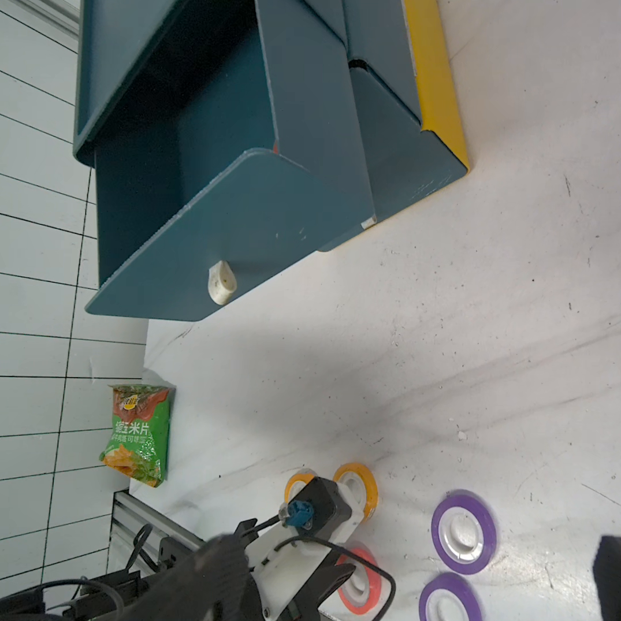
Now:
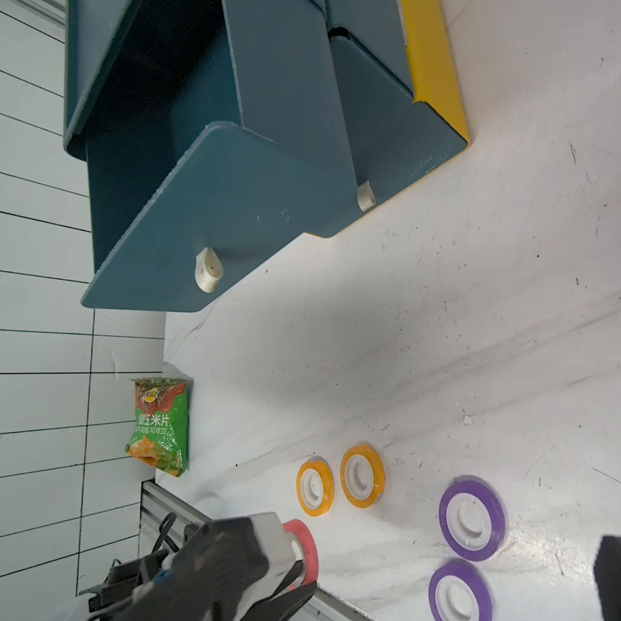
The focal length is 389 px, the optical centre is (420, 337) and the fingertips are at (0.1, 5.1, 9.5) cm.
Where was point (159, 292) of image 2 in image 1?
[168, 302]
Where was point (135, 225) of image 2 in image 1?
[155, 238]
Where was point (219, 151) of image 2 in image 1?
[253, 174]
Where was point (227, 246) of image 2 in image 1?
[241, 261]
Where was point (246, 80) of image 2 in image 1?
[281, 108]
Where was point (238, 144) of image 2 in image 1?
[272, 168]
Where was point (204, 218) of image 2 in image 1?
[225, 234]
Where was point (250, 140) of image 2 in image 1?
[284, 165]
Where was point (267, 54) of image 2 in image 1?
[298, 84]
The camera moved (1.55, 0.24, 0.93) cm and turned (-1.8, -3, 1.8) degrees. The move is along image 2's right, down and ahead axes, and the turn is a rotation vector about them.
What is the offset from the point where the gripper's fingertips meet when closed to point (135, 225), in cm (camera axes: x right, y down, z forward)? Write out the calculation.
In image 1: (155, 238)
Lens distortion: small
With the camera's turn undone = (155, 238) rotated by (1.8, 3, -1.8) degrees = (179, 236)
Disparity in x = 179 - 135 = 44 px
Pixels from centre = 179 - 420 = -241 px
Depth = (focal length * move right - pixels from centre * move ahead) / disparity = (389 * 1.55 - (-241) * 0.93) / 44 = (602.95 - (-224.13)) / 44 = 827.08 / 44 = 18.8 cm
Right of the camera: about -13.8 cm
Down from the camera: about -5.0 cm
From the fingertips = (right, down, depth) - fingertips = (-13.8, -5.0, 18.8) - (0.1, 5.1, 9.5) = (-13.9, -10.1, 9.3) cm
Between the fingers? no
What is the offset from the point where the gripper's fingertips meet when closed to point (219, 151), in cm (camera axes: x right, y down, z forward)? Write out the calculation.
In image 1: (253, 174)
Lens distortion: small
With the camera's turn undone = (253, 174) rotated by (1.8, 3, -1.8) degrees = (269, 168)
Disparity in x = 269 - 219 = 50 px
Pixels from centre = 269 - 420 = -151 px
Depth = (focal length * move right - pixels from centre * move ahead) / disparity = (389 * 1.55 - (-151) * 0.93) / 50 = (602.95 - (-140.43)) / 50 = 743.38 / 50 = 14.9 cm
Right of the camera: about -7.7 cm
Down from the camera: about -6.7 cm
From the fingertips = (right, down, depth) - fingertips = (-7.7, -6.7, 14.9) - (0.1, 5.1, 9.5) = (-7.8, -11.8, 5.4) cm
Between the fingers? no
